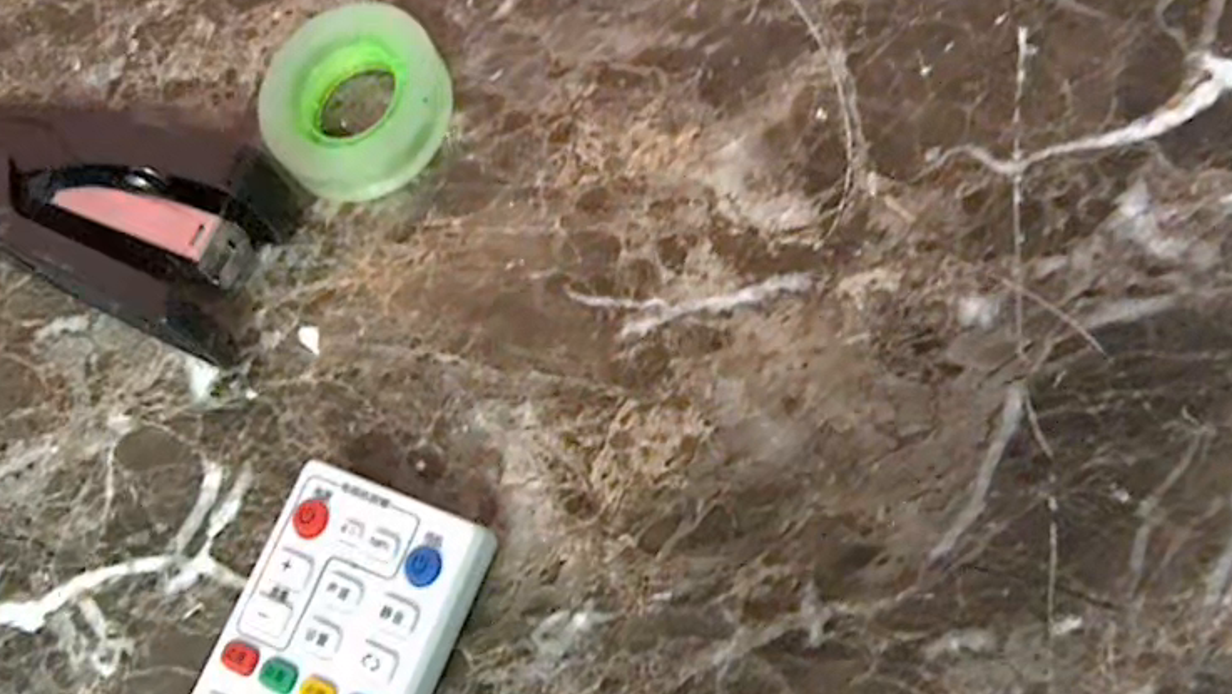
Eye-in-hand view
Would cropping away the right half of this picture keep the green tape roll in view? yes
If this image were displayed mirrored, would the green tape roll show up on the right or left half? right
